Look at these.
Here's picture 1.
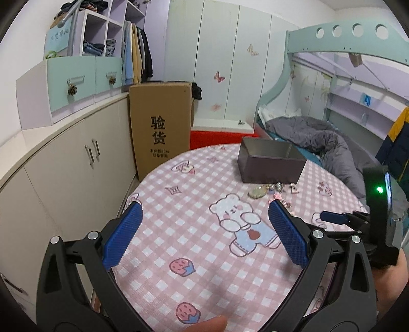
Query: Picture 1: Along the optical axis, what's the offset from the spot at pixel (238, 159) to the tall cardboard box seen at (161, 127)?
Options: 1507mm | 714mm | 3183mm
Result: 714mm
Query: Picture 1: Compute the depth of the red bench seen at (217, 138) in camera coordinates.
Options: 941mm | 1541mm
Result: 1541mm
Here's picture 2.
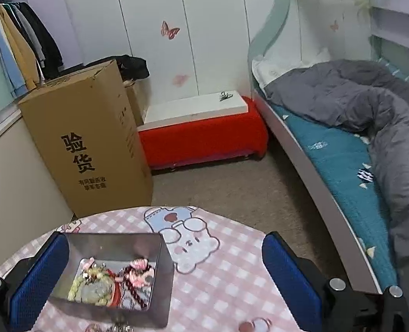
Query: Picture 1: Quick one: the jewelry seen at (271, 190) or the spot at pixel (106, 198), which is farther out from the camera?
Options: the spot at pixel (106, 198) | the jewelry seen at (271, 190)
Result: the spot at pixel (106, 198)
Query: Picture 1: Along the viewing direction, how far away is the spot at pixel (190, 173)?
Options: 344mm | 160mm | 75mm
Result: 344mm
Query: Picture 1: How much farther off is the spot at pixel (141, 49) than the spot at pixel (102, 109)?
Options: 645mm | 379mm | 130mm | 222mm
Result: 379mm
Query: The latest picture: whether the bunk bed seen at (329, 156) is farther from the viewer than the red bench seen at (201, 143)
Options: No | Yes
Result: No
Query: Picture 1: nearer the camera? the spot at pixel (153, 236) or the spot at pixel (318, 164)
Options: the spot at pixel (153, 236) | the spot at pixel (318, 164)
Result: the spot at pixel (153, 236)
